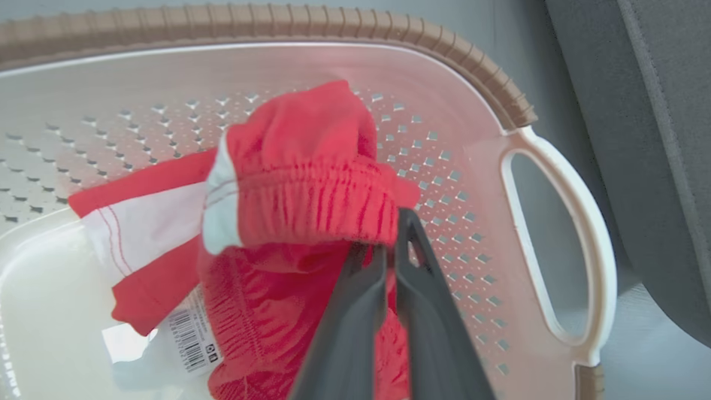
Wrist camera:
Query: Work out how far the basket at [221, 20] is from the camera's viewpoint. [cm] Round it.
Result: about 13 centimetres
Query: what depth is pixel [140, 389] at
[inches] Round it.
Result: about 9 inches
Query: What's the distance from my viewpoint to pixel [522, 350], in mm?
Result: about 185 millimetres
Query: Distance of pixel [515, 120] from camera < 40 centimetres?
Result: yep
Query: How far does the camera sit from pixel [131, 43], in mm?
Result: about 130 millimetres
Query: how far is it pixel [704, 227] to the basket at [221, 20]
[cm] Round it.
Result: about 33 centimetres
